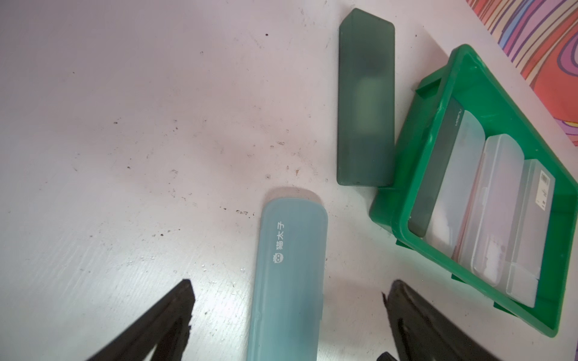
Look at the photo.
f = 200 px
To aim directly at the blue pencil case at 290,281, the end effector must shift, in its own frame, down.
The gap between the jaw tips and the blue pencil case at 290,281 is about 12.2 cm.
